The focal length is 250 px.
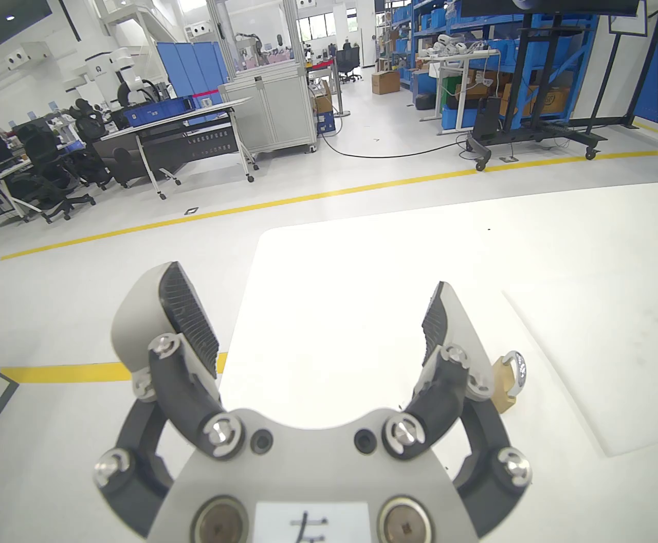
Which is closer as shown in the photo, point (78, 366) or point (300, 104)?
point (78, 366)

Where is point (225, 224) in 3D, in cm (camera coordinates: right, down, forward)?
(-77.6, -39.4, 202.6)

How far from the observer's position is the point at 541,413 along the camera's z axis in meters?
0.218

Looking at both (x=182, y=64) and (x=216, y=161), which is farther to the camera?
(x=182, y=64)

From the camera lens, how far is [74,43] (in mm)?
3658

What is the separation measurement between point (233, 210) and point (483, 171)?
2.207 metres

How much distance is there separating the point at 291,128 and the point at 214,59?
3.498 meters

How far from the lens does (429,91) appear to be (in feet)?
13.755

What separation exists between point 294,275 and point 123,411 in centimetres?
119.5

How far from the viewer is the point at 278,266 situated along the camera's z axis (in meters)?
0.424

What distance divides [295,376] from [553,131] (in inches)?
121.06

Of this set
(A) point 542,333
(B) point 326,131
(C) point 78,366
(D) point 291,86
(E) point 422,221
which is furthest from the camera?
(B) point 326,131

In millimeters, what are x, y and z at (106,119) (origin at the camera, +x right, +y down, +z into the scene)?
(-2978, -2131, 3190)

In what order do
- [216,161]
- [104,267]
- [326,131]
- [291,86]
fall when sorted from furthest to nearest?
[326,131] > [216,161] > [291,86] > [104,267]

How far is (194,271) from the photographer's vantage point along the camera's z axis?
1.654m

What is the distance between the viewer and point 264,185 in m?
2.530

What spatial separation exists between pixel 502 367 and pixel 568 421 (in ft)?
0.257

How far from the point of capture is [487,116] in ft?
6.599

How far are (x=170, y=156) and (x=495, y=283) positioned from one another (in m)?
3.178

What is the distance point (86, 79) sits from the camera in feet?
9.517

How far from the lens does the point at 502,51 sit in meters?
2.323

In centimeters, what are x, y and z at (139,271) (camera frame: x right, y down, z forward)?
(-131.8, -0.1, 174.9)
